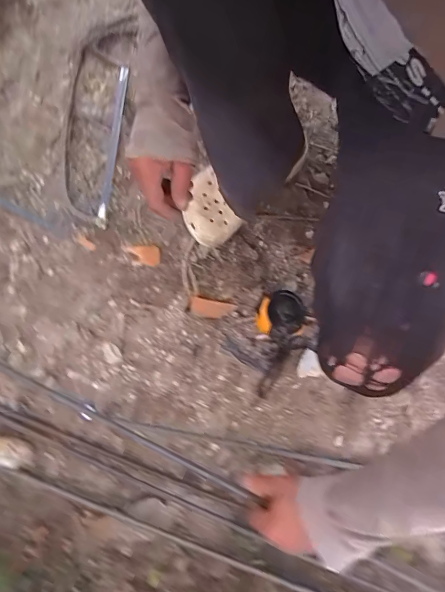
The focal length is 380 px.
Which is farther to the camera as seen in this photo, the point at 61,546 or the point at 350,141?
the point at 61,546

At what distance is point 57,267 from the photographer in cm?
56.7

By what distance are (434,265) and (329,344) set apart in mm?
133

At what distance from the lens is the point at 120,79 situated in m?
0.64

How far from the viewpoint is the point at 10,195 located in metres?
0.57

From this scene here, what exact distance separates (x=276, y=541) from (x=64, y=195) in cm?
56.3

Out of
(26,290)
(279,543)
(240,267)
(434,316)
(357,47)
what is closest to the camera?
(357,47)

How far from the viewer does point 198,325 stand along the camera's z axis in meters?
0.60

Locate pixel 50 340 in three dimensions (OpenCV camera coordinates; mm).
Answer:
(-243, 63, 534)

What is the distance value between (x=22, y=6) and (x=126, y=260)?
0.47m

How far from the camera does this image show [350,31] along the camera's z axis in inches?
10.79

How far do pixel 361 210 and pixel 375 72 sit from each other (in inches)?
5.91

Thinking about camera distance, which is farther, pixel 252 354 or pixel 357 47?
pixel 252 354

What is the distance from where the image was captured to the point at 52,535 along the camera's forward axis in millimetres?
486

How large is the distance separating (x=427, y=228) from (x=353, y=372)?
0.541 feet

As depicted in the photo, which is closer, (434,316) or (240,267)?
(434,316)

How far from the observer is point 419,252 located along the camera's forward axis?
1.256 feet

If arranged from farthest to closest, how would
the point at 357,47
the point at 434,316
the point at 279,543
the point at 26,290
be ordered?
the point at 26,290 → the point at 279,543 → the point at 434,316 → the point at 357,47

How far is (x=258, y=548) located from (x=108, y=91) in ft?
2.52

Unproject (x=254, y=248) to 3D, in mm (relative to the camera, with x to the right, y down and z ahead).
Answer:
(57, -84, 673)

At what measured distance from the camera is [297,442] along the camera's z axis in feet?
1.94

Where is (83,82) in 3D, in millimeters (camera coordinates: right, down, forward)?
(-231, -356, 629)

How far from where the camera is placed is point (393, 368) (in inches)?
15.35
